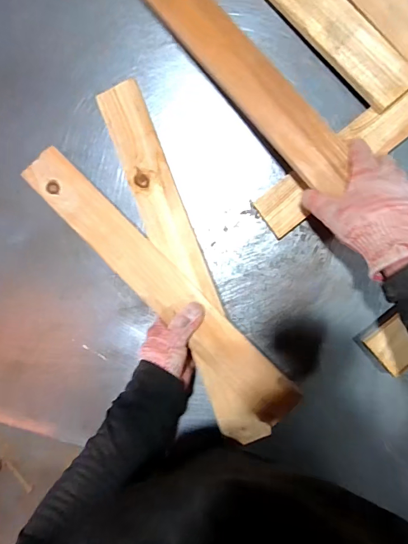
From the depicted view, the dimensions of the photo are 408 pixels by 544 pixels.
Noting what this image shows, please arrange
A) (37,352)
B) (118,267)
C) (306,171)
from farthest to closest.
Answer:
1. (37,352)
2. (118,267)
3. (306,171)

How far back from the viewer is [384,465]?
515 millimetres

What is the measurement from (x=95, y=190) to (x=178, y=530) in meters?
0.395

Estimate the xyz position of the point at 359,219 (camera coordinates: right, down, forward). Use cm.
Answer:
(15.9, -5.3, 37.6)

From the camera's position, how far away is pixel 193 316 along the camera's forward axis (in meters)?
0.455

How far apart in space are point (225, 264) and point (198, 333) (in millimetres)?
104

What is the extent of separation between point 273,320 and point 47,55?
0.490m

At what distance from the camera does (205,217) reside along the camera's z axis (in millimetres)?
510

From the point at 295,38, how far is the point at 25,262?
0.482 metres

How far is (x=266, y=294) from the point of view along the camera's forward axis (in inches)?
19.98

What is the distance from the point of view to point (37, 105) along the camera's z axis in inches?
20.75

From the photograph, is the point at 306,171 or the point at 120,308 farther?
the point at 120,308

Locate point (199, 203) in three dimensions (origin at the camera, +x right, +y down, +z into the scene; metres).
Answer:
(-0.006, -0.094, 0.509)

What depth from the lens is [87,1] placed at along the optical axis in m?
0.512

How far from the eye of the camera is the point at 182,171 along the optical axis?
20.06 inches

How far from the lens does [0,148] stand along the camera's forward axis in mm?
530

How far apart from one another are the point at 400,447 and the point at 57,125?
2.147 ft

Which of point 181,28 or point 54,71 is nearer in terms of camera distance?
point 181,28

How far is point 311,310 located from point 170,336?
198 millimetres

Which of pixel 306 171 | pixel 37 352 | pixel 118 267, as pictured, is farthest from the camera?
pixel 37 352

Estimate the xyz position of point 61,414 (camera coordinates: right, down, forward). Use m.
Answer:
(-0.210, 0.212, 0.549)

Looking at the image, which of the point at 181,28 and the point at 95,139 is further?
the point at 95,139

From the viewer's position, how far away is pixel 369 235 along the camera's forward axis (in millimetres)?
370
